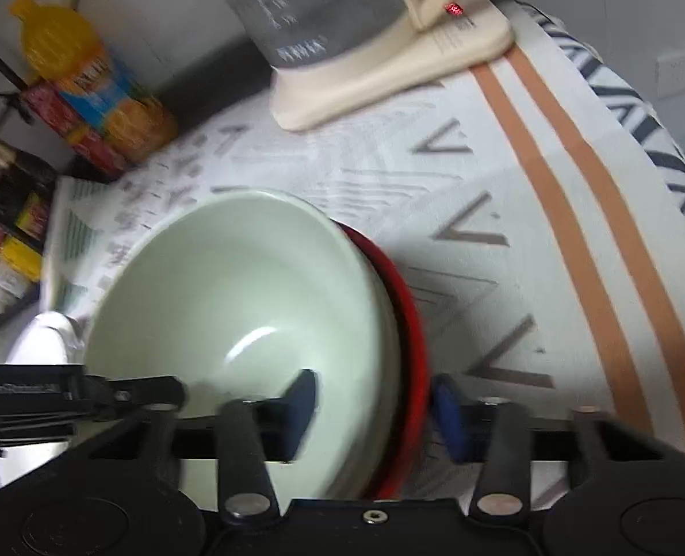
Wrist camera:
Can you tell me whether the surface at <682, 326> or the surface at <88, 38> is closer to the camera?
[A] the surface at <88, 38>
[B] the surface at <682, 326>
-> B
Which object, the surface at <355, 252> or the surface at <256, 117>, has more distance to the camera?
[A] the surface at <355, 252>
[B] the surface at <256, 117>
-> B
Judging from the image, how far is the surface at <682, 326> from the surface at <124, 60>?
[A] 62 centimetres
[B] 110 centimetres
[C] 194 centimetres
-> A
The surface at <124, 60> — depth?
[A] 12 centimetres
[B] 23 centimetres
[C] 45 centimetres
[D] 6 centimetres
-> C
For this image, determine the depth of the surface at <213, 123>.
[A] 22 centimetres
[B] 44 centimetres
-> B
